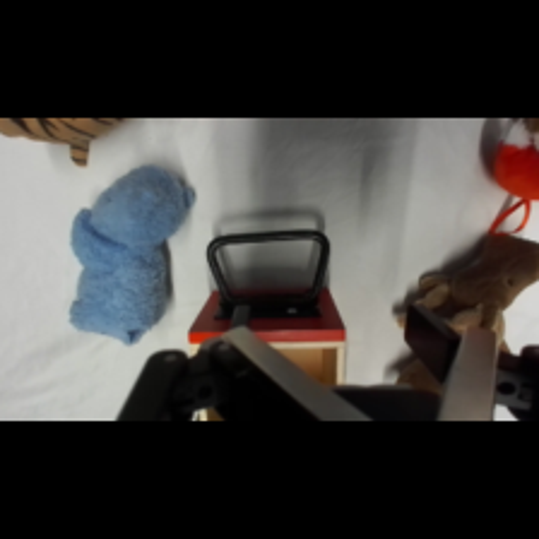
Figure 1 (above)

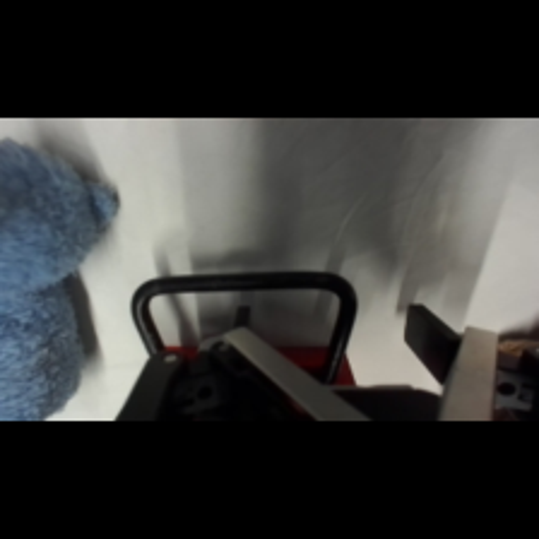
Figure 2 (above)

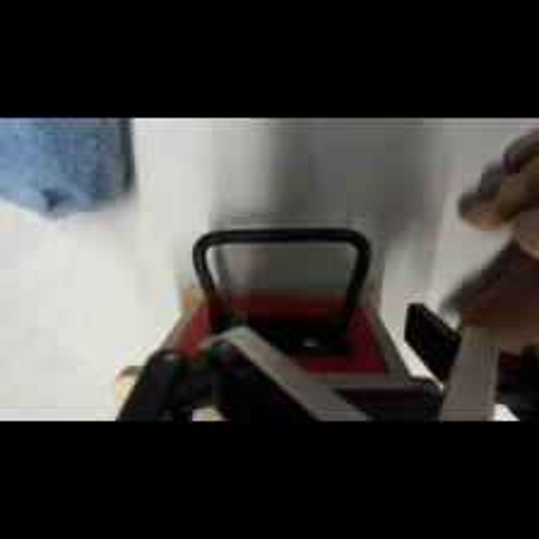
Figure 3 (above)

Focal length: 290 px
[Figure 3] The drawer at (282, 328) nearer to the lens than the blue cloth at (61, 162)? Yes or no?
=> no
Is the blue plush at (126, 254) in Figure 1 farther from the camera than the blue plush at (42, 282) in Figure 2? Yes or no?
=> yes
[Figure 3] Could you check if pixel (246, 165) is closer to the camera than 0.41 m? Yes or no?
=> yes
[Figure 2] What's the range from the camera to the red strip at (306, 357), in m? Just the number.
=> 0.174
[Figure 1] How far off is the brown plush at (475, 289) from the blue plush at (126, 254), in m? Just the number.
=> 0.290
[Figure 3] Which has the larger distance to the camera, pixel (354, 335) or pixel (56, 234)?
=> pixel (56, 234)
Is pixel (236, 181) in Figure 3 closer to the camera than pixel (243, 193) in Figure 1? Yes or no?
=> yes
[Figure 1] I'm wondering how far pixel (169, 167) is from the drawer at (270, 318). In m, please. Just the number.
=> 0.156
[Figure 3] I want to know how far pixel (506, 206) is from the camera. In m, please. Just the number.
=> 0.179
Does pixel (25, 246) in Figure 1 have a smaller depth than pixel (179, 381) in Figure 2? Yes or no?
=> no
